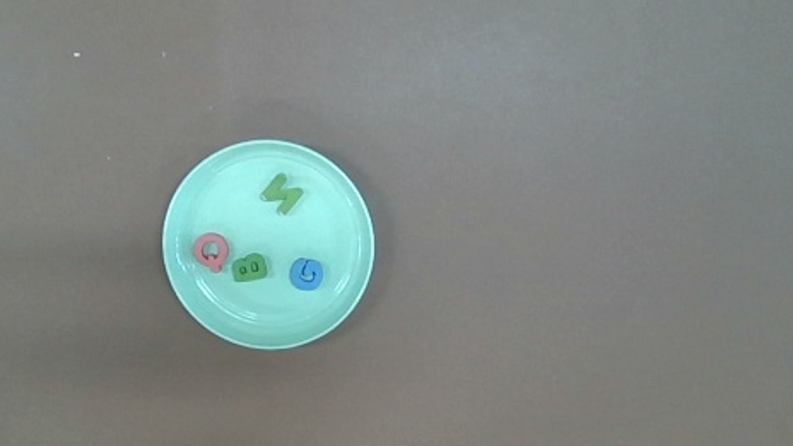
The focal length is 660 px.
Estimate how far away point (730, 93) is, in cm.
60.3
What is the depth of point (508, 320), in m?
0.654
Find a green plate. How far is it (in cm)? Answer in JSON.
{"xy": [334, 223], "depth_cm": 63.4}
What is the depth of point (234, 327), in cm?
64.8
